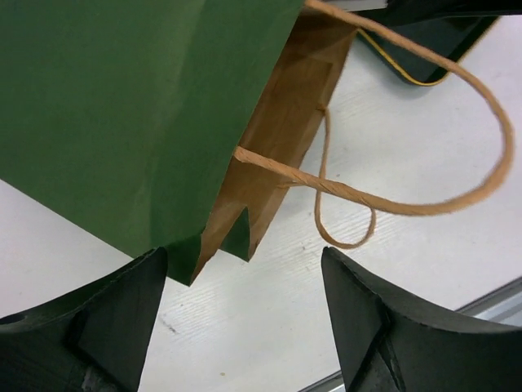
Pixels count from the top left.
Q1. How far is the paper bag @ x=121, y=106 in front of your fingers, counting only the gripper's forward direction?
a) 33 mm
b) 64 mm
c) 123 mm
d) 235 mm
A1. b) 64 mm

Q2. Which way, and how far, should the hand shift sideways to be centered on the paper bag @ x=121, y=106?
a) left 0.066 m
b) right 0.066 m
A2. a) left 0.066 m

